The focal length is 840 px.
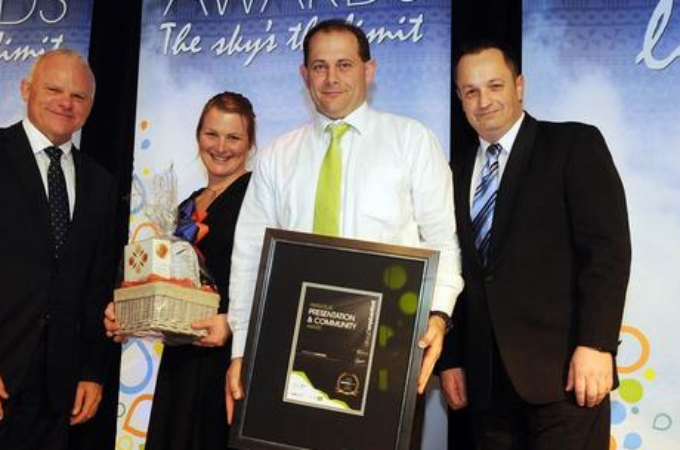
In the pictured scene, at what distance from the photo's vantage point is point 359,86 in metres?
2.68

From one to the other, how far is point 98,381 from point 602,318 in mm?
1837

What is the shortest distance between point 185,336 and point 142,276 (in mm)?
241

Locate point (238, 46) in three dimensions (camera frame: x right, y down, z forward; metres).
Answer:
(-0.49, -0.86, 4.06)

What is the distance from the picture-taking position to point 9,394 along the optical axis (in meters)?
2.87

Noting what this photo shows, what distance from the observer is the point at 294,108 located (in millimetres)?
3945

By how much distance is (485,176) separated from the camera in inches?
112

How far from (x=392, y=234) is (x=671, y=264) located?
5.20 ft

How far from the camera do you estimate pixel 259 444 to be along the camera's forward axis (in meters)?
2.39

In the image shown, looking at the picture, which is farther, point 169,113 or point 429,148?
point 169,113

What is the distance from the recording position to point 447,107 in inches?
150

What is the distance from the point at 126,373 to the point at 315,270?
184cm

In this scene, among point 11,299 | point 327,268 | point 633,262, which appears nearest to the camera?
point 327,268

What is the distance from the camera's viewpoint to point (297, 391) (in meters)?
2.39

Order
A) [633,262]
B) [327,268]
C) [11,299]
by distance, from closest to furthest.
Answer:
1. [327,268]
2. [11,299]
3. [633,262]

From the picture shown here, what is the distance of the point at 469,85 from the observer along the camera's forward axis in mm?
2863

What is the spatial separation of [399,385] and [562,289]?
2.18 ft

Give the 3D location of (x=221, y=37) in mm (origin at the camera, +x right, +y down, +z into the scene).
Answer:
(-576, -905, 4078)

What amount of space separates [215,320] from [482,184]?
101 centimetres

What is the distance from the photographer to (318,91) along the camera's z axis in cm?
266

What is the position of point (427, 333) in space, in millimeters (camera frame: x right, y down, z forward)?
(251, 310, 2376)

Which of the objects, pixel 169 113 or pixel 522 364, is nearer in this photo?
pixel 522 364

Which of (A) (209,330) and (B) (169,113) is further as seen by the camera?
(B) (169,113)
